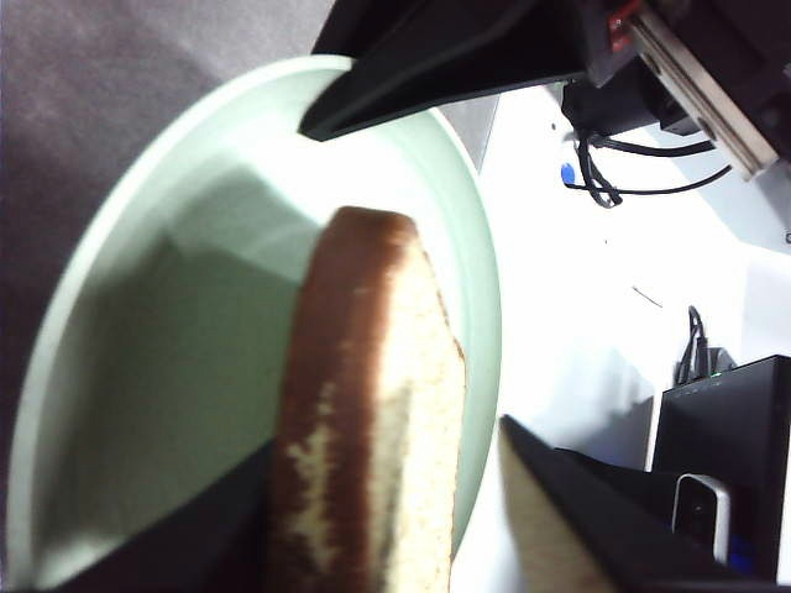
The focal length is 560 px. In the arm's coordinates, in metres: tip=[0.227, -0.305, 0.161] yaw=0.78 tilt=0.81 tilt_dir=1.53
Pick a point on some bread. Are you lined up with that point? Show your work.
Bread: pixel (368, 423)
Where the gripper would land, going straight down: (409, 431)
Error right in the picture ≈ -0.033 m
Error up in the picture ≈ 0.005 m
Picture right, in the arm's axes = (cos(yaw), sin(yaw)) = (cos(0.78), sin(0.78)) = (0.711, 0.703)
Picture up, in the arm's axes = (-sin(yaw), cos(yaw)) = (-0.703, 0.711)
Move = error right × picture right + error up × picture up = -0.033 × (0.711, 0.703) + 0.005 × (-0.703, 0.711) = (-0.027, -0.020) m
New position = tip + move = (0.227, -0.305) + (-0.027, -0.020) = (0.200, -0.325) m
Distance to move = √((-0.027)² + (-0.020)²) = 0.034 m
Lined up (within 0.02 m)? 0.034 ≥ 0.02, so no
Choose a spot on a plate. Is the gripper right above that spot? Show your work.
Plate: pixel (152, 382)
Where the gripper would land, going straight down: (409, 431)
Error right in the picture ≈ -0.045 m
Error up in the picture ≈ 0.011 m
Picture right, in the arm's axes = (cos(yaw), sin(yaw)) = (cos(0.78), sin(0.78)) = (0.711, 0.703)
Picture up, in the arm's axes = (-sin(yaw), cos(yaw)) = (-0.703, 0.711)
Move = error right × picture right + error up × picture up = -0.045 × (0.711, 0.703) + 0.011 × (-0.703, 0.711) = (-0.040, -0.024) m
New position = tip + move = (0.227, -0.305) + (-0.040, -0.024) = (0.187, -0.329) m
Distance to move = √((-0.040)² + (-0.024)²) = 0.047 m
Lined up (within 0.02 m)? 0.047 ≥ 0.02, so no
